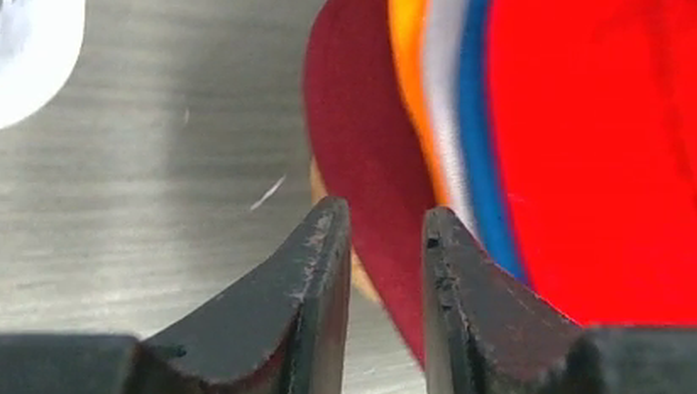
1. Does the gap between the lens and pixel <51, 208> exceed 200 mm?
Yes.
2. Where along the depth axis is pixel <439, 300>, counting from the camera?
95 mm.
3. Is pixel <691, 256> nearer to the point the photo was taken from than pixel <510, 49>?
Yes.
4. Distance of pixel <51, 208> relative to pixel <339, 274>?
247 mm.
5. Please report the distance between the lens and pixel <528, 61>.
221 mm.
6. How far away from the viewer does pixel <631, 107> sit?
205 mm.
